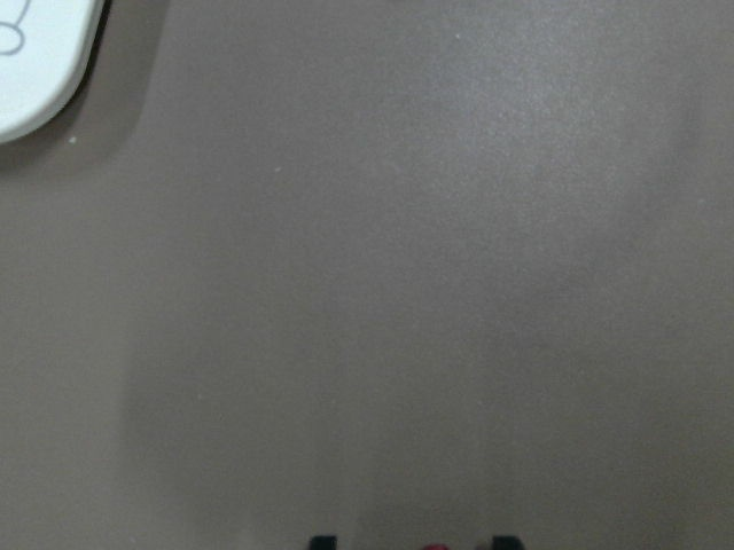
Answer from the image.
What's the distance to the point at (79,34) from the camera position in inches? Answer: Roughly 7.1 inches from the viewpoint.
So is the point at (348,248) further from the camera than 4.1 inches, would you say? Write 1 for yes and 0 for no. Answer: 1
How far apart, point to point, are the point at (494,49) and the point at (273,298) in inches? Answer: I get 4.4 inches.
